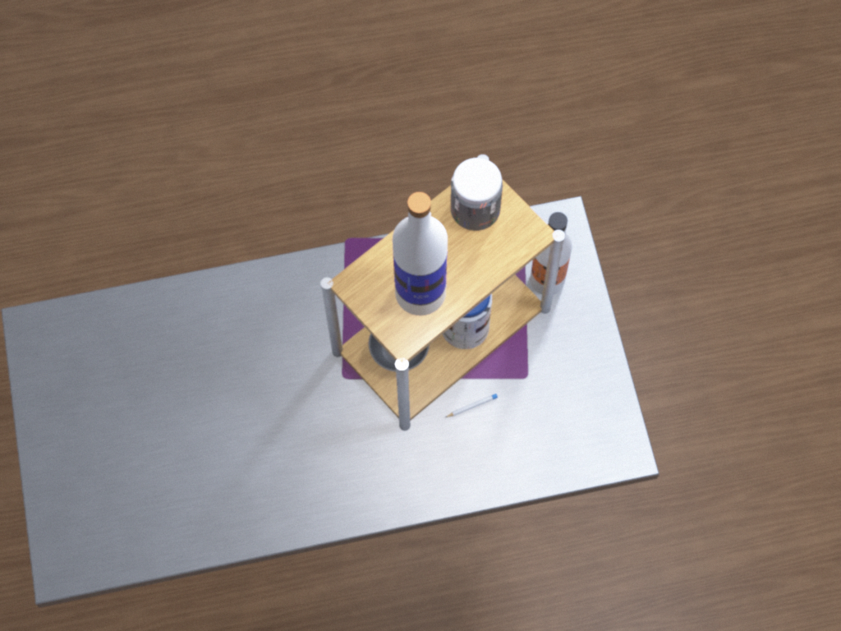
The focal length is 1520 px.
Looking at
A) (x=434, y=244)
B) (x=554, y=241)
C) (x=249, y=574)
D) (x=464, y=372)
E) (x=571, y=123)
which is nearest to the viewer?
(x=434, y=244)

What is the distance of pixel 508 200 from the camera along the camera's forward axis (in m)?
2.329

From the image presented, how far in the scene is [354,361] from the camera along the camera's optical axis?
252.8cm

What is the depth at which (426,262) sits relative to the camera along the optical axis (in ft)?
6.839

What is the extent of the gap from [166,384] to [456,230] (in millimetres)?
577

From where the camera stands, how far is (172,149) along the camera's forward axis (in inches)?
145.57

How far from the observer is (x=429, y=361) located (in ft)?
8.292

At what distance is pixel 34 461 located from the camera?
2.480 m

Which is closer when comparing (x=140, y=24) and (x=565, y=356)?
(x=565, y=356)

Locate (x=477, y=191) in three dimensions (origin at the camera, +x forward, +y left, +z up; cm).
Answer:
(222.0, -8.3, 18.1)

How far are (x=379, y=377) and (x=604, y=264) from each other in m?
1.191

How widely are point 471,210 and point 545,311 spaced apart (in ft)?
1.247

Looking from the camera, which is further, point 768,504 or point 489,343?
point 768,504

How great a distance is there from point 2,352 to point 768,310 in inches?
69.67

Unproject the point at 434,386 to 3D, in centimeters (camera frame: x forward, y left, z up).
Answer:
(251.1, -2.4, -11.7)

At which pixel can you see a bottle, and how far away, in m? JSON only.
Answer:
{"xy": [420, 259], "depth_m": 2.079}

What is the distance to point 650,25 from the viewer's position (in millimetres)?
3822

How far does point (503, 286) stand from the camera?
2577 millimetres
